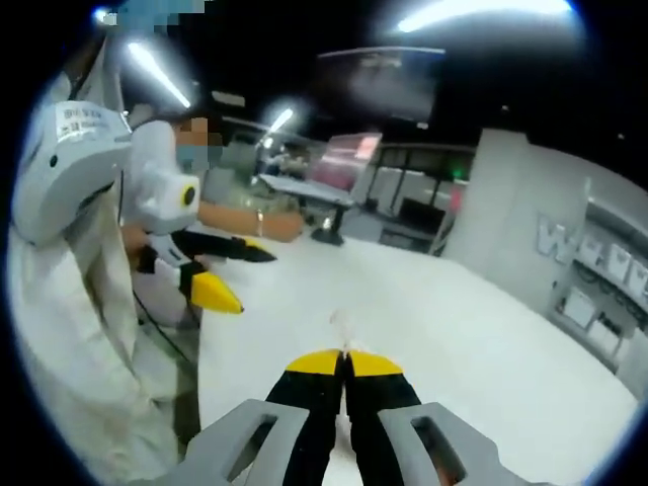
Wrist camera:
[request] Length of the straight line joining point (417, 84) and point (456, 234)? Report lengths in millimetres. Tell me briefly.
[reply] Straight-line distance, point (417, 84) to point (456, 234): 2489 millimeters.
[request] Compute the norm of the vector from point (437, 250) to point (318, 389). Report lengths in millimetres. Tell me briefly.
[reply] The real-world distance between point (437, 250) and point (318, 389) is approximately 3040 millimeters.
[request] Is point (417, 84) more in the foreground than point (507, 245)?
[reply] Yes.
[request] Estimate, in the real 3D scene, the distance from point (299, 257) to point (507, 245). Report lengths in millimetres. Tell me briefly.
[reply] The direct distance between point (299, 257) and point (507, 245) works out to 2757 millimeters.
